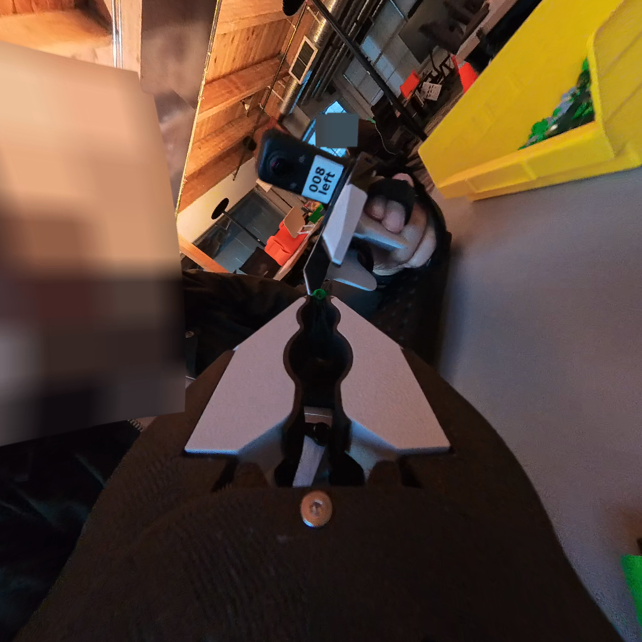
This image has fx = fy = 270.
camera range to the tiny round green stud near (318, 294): 14.4 cm
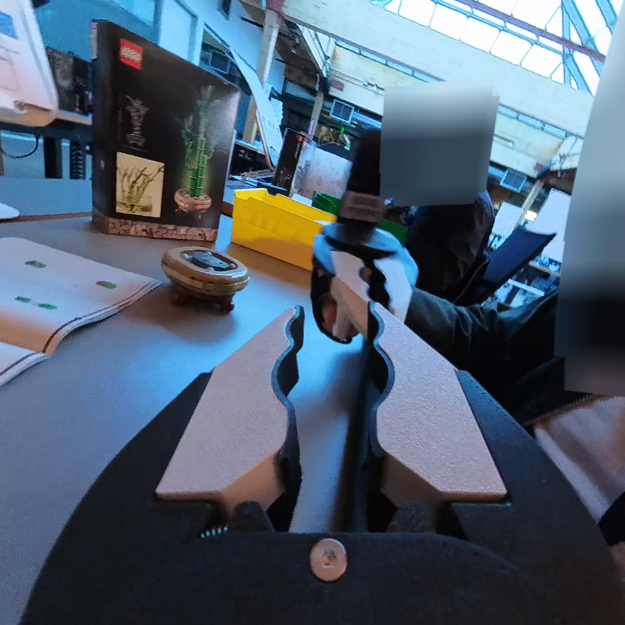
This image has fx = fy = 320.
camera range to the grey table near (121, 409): 24.7 cm
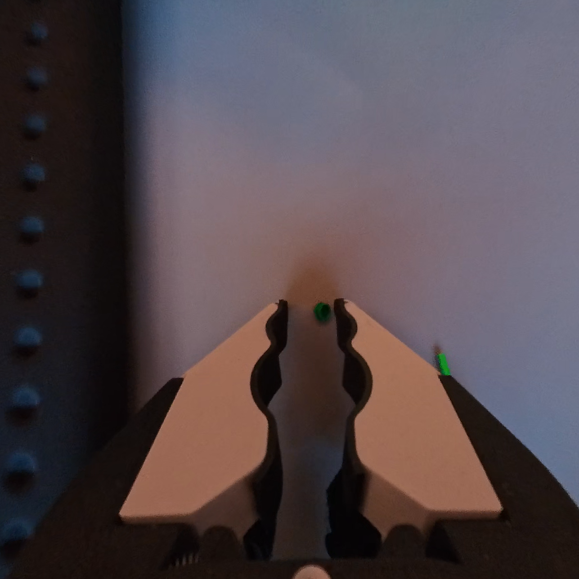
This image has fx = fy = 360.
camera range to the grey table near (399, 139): 17.9 cm
